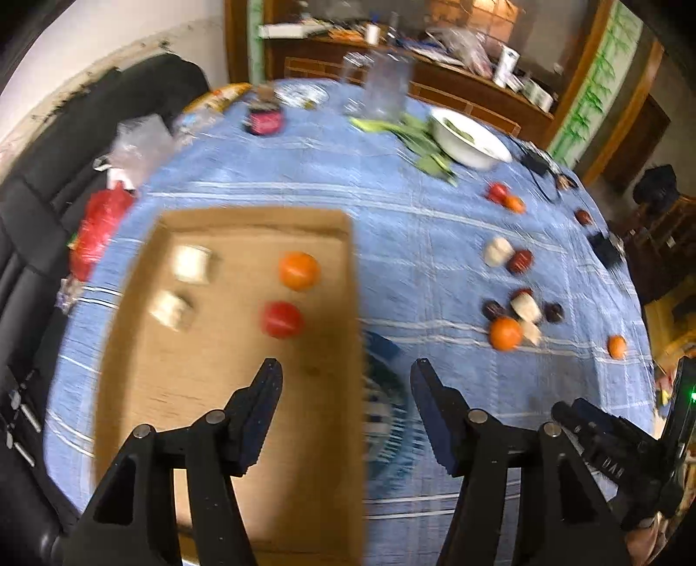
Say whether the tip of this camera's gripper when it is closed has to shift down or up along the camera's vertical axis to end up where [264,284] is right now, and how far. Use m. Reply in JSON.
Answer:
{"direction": "up", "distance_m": 0.043}

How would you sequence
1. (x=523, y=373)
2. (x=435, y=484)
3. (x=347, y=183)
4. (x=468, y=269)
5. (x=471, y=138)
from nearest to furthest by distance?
(x=435, y=484) → (x=523, y=373) → (x=468, y=269) → (x=347, y=183) → (x=471, y=138)

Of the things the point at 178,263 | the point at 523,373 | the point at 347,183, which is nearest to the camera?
the point at 178,263

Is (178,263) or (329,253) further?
(329,253)

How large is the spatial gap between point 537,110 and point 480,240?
2.688 feet

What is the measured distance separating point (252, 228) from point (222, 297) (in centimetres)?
7.7

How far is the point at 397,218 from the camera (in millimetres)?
294

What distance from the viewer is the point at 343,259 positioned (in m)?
0.258

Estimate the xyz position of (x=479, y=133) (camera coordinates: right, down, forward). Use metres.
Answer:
(0.246, -0.298, 0.387)

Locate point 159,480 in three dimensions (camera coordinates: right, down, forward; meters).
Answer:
(-0.053, 0.053, 0.048)

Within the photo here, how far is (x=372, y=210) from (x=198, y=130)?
83.0 centimetres

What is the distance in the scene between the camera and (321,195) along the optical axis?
284 millimetres

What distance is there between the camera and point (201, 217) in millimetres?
233

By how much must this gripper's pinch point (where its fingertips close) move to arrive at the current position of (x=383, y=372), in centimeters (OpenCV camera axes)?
(3.1, 3.0, 8.2)

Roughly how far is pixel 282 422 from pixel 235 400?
11.1 centimetres

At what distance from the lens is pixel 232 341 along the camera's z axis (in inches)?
8.01

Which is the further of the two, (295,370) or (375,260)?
(375,260)

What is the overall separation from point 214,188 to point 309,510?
0.336 m

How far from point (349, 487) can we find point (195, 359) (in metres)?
0.158

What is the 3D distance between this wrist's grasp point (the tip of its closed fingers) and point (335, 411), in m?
0.081

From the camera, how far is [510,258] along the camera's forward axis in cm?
28.1

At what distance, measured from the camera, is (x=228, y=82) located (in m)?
0.994

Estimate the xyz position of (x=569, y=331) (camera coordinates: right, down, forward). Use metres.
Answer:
(0.286, 0.049, 0.253)

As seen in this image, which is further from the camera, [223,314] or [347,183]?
[347,183]

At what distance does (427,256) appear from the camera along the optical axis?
0.277m

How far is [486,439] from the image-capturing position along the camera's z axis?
0.061 metres

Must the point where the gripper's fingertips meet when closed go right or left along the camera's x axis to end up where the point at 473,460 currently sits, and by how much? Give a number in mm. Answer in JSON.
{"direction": "right", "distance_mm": 34}
